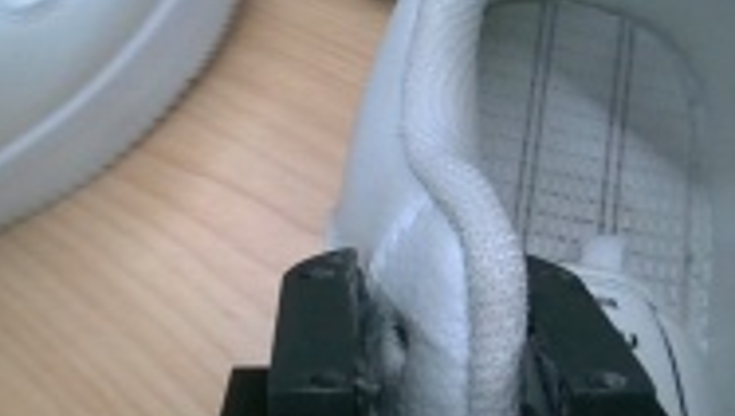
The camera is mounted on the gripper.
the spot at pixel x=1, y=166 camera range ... 24 cm
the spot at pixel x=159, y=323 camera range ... 23 cm
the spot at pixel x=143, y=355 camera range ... 23 cm
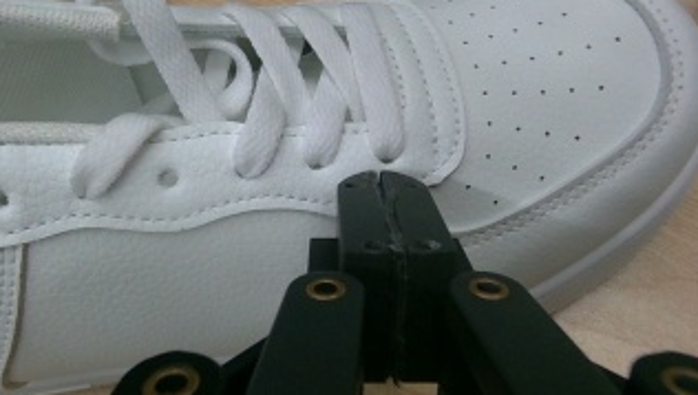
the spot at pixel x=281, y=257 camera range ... 11 cm
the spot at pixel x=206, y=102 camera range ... 11 cm
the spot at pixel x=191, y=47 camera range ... 12 cm
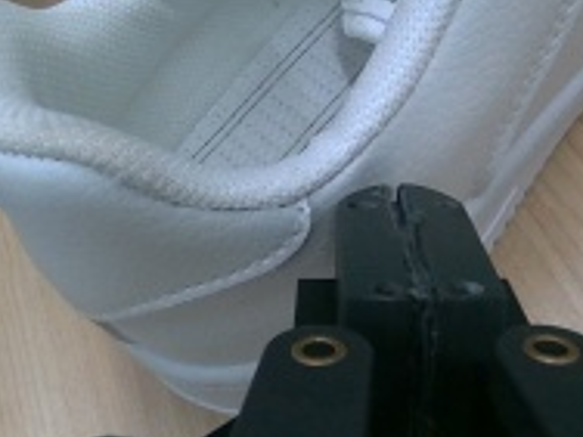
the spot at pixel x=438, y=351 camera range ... 8 cm
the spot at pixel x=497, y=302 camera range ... 8 cm
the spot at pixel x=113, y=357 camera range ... 18 cm
